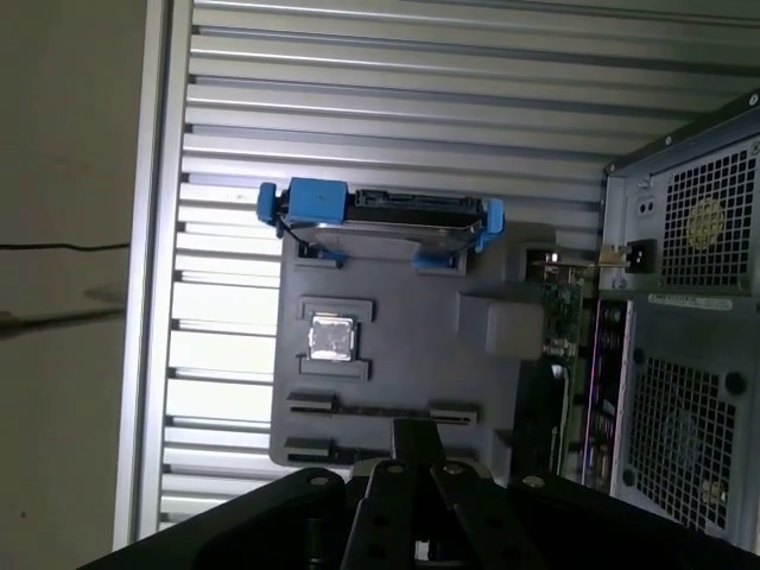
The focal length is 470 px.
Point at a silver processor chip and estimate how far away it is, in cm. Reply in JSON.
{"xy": [330, 333], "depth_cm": 36.0}
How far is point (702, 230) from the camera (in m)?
0.28
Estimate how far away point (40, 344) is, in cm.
119.8
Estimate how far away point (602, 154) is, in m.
0.38
